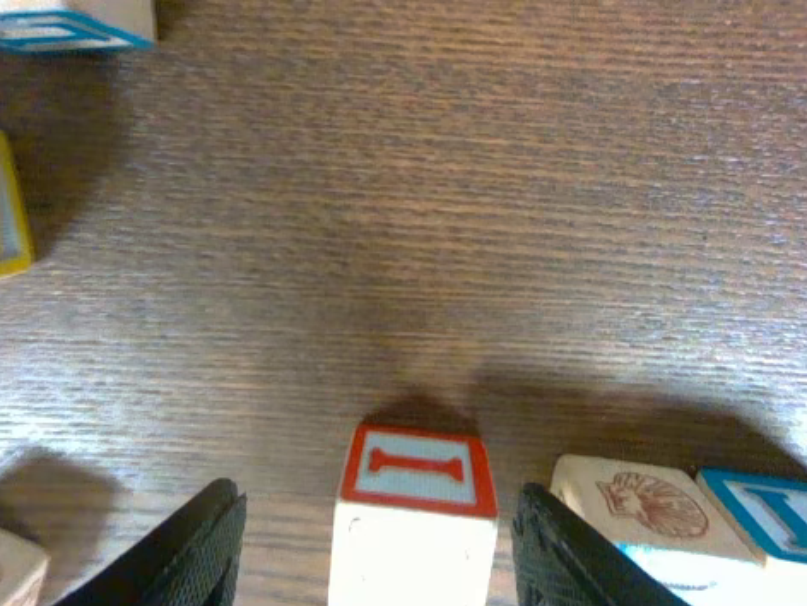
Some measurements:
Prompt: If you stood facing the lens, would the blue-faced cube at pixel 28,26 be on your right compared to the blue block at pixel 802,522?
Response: Yes

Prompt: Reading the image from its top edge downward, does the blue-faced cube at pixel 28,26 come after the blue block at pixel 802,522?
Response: No

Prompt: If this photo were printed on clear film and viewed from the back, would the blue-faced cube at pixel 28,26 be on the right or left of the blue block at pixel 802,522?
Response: Right

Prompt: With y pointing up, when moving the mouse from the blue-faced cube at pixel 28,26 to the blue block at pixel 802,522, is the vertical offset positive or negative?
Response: Negative

